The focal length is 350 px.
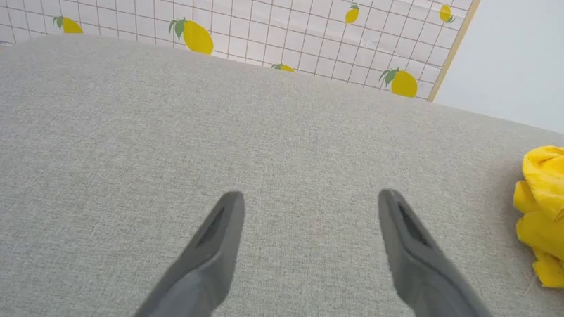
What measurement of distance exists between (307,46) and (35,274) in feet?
2.805

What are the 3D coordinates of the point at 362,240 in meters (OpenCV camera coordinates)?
(0.053, 0.054, 0.222)

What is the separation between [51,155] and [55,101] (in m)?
0.079

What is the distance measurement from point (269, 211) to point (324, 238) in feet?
0.133

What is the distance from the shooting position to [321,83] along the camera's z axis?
0.441m

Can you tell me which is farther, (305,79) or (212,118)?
(305,79)

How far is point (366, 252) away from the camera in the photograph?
8.48 inches

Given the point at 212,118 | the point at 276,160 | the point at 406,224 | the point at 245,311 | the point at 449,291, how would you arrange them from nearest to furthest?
the point at 449,291 → the point at 406,224 → the point at 245,311 → the point at 276,160 → the point at 212,118

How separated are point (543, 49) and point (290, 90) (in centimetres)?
108.1

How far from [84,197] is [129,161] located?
0.041 metres

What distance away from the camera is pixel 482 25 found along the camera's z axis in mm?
1023

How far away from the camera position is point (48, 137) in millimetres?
256

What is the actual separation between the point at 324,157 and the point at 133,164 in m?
0.146

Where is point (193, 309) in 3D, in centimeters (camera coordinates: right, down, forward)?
(-1.8, 3.1, 6.8)

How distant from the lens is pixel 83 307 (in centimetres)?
16.6

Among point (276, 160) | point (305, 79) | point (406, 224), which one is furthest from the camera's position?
point (305, 79)

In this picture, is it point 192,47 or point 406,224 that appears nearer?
point 406,224

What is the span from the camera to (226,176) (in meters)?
0.249

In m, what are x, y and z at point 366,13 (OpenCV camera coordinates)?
(0.213, -0.364, 0.869)

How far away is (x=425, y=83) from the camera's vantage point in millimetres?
959

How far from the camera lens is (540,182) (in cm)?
23.4

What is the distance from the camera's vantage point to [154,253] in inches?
7.60

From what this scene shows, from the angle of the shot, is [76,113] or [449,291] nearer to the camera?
[449,291]
